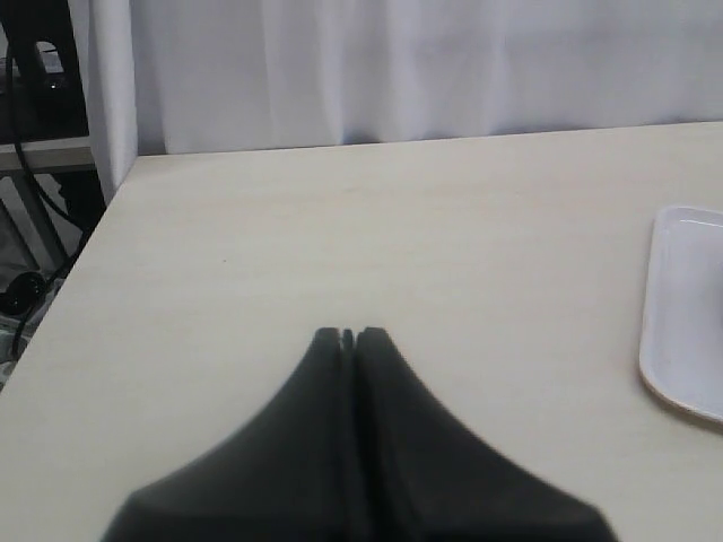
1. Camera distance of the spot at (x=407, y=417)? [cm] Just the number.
8.1
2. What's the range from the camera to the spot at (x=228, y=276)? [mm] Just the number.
447
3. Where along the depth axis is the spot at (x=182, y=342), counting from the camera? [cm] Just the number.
38.6
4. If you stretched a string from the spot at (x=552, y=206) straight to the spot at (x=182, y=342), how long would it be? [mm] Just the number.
342
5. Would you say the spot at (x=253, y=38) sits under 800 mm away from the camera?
yes
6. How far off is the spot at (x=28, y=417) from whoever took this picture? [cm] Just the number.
33.9
